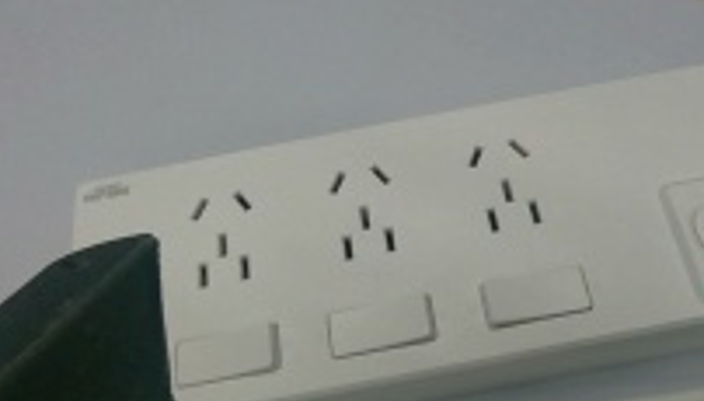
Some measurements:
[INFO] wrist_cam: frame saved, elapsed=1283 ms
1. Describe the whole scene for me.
A white power strip runs at a slant across the view, with three sets of socket slots and a rectangular switch below each one. A dark green, angular piece covers the lower left corner, and part of a rounded panel shows at the right edge. The background is plain pale grey, and the picture is slightly blurry.
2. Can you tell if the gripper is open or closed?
No, too little of it is visible.
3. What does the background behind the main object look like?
A plain, pale grey surface.
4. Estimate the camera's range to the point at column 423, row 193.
23.2 centimetres.
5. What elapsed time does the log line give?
1283 ms
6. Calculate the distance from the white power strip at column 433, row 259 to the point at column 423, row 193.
2.3 centimetres.
